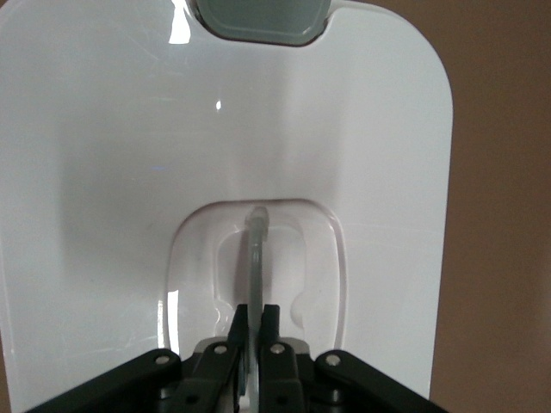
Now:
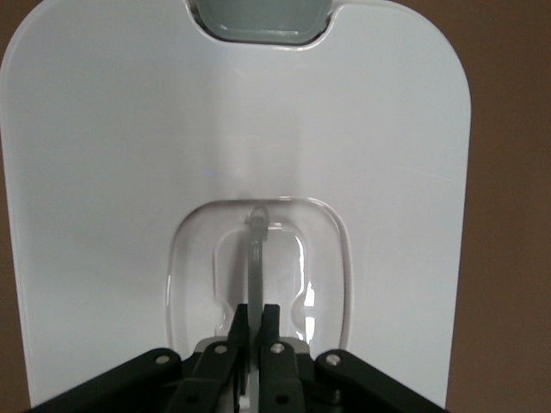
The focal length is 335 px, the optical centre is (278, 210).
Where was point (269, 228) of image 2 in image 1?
moved
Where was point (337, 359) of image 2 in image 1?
on the gripper
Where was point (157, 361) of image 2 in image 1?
on the gripper
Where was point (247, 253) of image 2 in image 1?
moved
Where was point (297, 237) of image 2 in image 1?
moved
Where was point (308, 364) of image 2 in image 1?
on the gripper
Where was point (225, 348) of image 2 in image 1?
on the gripper
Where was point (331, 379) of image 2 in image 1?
on the gripper
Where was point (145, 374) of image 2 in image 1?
on the gripper
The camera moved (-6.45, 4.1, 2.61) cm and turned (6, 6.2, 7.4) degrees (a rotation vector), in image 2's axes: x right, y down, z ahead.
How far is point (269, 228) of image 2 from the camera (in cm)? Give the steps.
Same point in image 1: it moved, so can't triangulate
Depth ~ 17.4 cm
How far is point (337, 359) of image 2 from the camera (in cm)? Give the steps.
Same point in image 1: it moves with the camera, so can't triangulate
Depth ~ 11.1 cm
